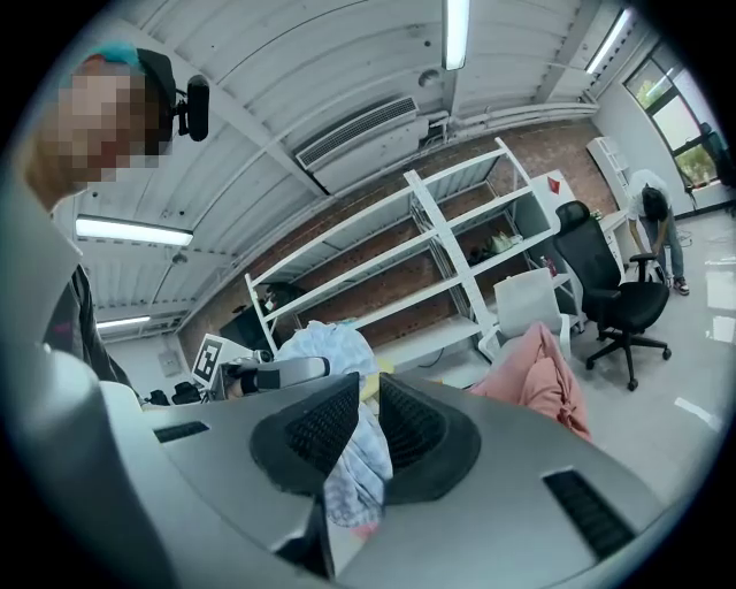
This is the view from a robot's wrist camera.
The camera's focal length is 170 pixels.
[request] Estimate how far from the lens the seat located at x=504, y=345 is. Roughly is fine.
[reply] 111 centimeters
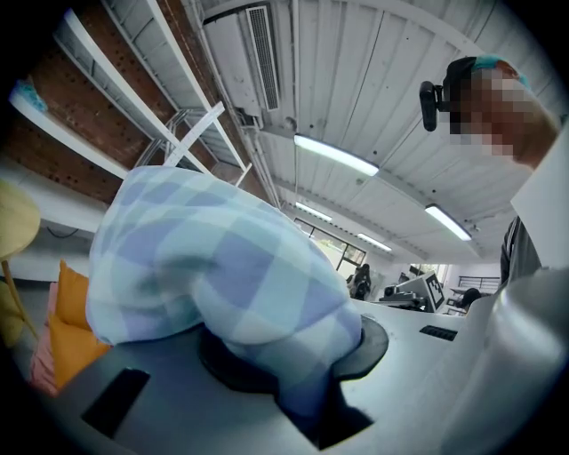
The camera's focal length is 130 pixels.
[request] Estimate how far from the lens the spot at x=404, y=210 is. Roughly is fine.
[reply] 239 centimeters
